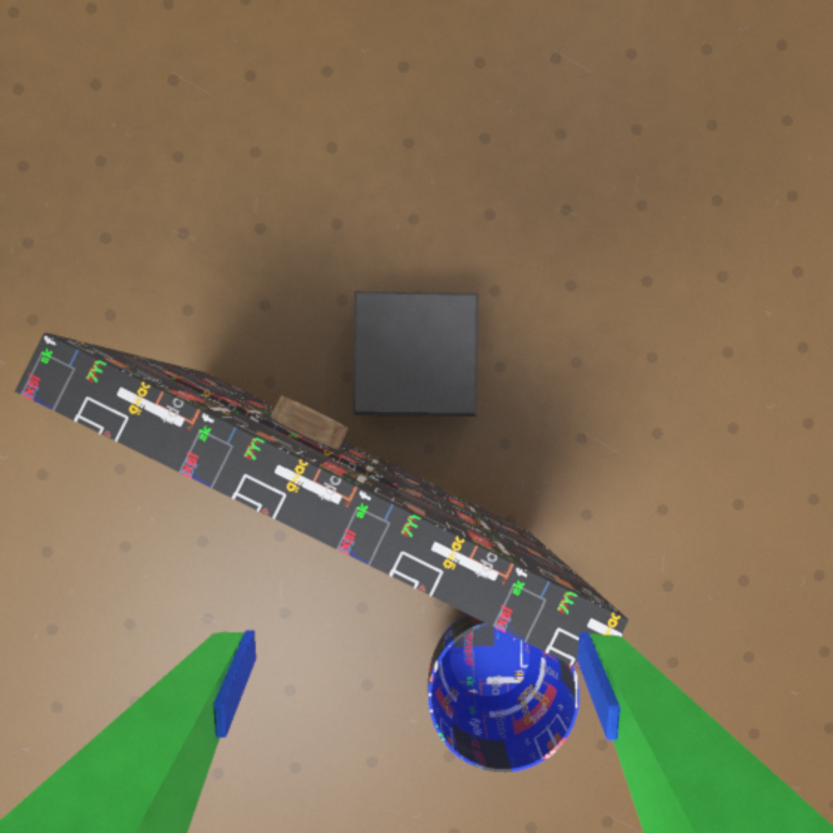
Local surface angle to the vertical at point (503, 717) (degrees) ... 21
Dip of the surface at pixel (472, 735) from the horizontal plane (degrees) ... 82
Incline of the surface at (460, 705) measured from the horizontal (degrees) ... 68
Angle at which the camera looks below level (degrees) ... 89
